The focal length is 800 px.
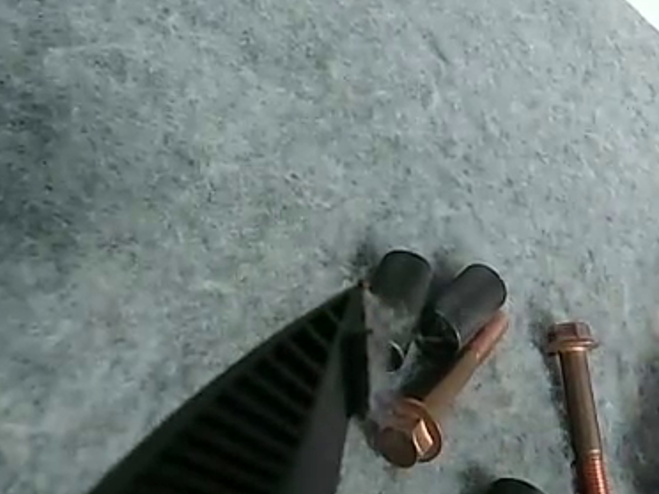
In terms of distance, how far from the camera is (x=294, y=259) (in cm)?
23.1

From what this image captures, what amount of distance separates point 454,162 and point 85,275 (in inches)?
5.92

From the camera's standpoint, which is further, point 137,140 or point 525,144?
point 525,144

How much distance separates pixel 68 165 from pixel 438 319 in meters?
0.112

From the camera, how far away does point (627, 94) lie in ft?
1.352

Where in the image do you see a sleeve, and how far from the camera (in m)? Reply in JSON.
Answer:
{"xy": [466, 303], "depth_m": 0.248}

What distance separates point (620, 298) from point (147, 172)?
8.31 inches

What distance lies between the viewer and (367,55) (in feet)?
0.944

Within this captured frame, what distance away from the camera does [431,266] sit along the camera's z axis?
0.264 m

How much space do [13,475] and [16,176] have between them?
65 mm

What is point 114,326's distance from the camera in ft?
0.625

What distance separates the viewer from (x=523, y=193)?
31.5 centimetres

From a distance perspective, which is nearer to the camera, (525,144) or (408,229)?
(408,229)

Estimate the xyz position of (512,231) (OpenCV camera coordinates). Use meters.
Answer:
(0.070, -0.006, 0.301)

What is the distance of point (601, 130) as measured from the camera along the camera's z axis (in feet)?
1.241

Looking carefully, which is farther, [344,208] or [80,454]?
[344,208]

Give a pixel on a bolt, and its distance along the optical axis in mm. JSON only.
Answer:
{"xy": [441, 390], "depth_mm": 232}

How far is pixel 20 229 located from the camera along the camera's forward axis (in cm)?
18.6

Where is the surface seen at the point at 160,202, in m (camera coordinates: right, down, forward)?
(-0.043, -0.011, 0.210)
